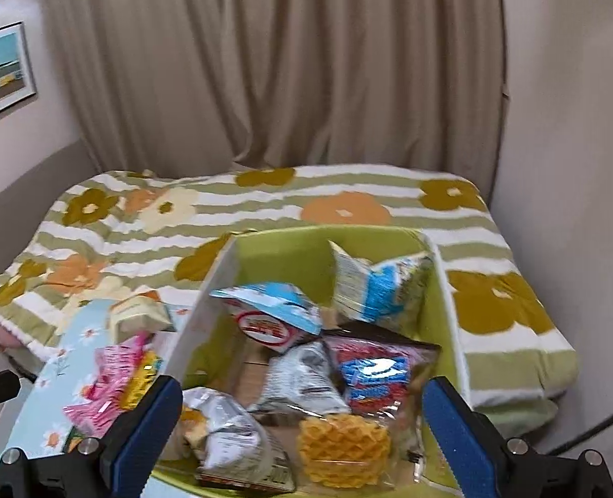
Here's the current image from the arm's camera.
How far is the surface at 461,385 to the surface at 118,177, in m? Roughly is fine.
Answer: approx 1.78 m
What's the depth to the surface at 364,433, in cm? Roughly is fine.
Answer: Depth: 21 cm.
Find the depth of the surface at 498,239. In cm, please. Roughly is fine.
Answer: It's about 79 cm away.
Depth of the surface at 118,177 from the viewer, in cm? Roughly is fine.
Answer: About 146 cm.
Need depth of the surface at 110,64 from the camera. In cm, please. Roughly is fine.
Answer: Maybe 125 cm.
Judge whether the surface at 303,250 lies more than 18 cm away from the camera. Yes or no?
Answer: yes
